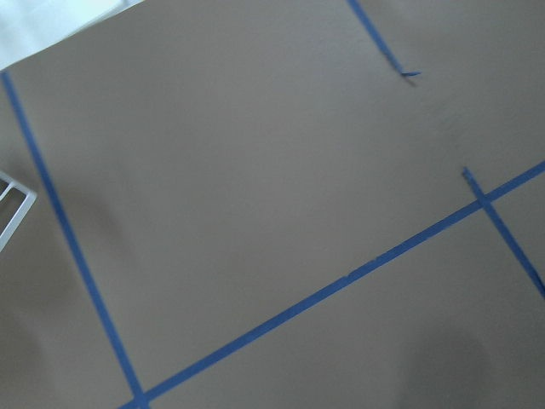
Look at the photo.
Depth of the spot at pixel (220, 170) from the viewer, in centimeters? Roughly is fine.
43 cm
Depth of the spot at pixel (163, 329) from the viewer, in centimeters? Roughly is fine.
40 cm
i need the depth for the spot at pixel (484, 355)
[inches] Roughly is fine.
15 in
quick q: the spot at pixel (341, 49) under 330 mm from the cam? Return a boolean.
false
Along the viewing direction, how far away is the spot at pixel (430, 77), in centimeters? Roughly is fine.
45 cm
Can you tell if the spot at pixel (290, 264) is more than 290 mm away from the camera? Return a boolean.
true
